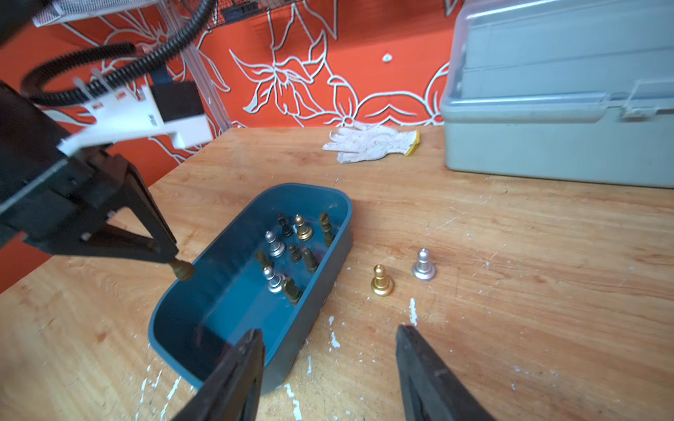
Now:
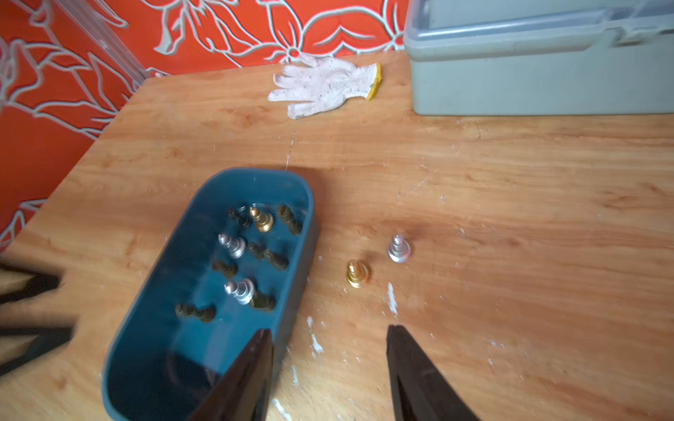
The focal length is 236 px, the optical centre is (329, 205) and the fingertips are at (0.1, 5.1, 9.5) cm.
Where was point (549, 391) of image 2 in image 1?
out of view
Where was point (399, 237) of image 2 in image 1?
[425, 254]
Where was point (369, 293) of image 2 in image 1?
[392, 304]
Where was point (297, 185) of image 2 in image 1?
[339, 201]
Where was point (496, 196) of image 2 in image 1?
[522, 239]
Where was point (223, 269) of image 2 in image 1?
[263, 260]
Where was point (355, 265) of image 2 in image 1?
[381, 272]
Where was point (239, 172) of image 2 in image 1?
[293, 187]
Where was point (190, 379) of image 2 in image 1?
[211, 348]
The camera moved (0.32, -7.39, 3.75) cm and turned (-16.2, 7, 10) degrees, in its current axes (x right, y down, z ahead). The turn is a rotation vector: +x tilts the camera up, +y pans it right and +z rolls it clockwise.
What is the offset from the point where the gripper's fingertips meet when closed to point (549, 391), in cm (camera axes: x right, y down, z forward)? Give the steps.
Match in image 1: out of view, so can't triangulate
Depth by eye ≈ 18.6 cm
Right of the camera ≈ 17.4 cm
Down from the camera ≈ 13.7 cm
From the fingertips = (right, down, depth) - fingertips = (17.4, 13.7, 18.6) - (0.1, 5.1, 9.5) = (17.3, 8.6, 9.1) cm
Between the fingers? no
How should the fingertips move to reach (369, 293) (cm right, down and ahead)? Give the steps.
Match in image 1: (392, 304)
Lens distortion: small
Without the rotation = (392, 304) rotated by (16.2, -7, -10) degrees = (368, 222)
Shift in y = 222 - 293 = -71 px
Pixels from centre = 222 - 205 = 17 px
Depth = (focal length * move down - pixels from centre * move ahead) / shift = (236 * (-7.39) - 17 * 3.75) / (-71) = (-1744.04 - 63.75) / (-71) = -1807.79 / (-71) = 25.5 cm
Right of the camera ≈ 4.3 cm
Down from the camera ≈ 8.9 cm
From the fingertips = (right, down, depth) - fingertips = (4.3, 8.9, 25.5) - (0.1, 5.1, 9.5) = (4.2, 3.8, 16.0) cm
Between the fingers? no
